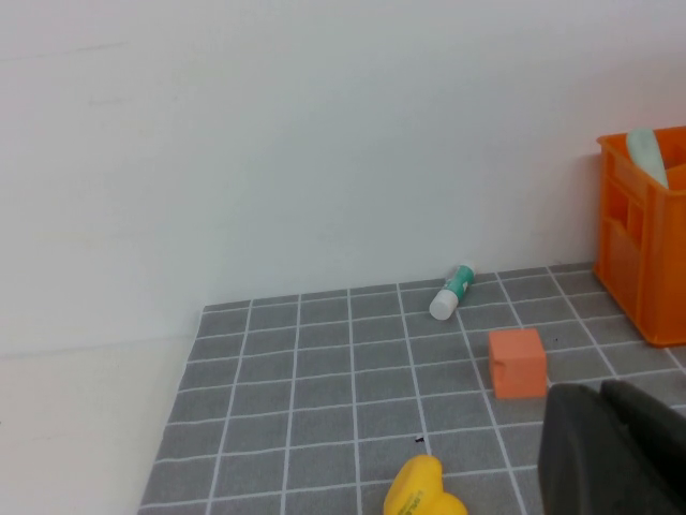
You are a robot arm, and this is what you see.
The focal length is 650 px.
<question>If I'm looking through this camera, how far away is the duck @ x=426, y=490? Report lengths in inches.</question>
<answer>14.5 in.</answer>
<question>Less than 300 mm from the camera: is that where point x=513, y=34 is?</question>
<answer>Nope.</answer>
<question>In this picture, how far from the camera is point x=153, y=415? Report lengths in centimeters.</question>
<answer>55.9 cm.</answer>
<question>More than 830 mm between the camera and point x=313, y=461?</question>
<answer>Nope.</answer>
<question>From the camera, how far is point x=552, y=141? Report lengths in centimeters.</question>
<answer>59.6 cm.</answer>
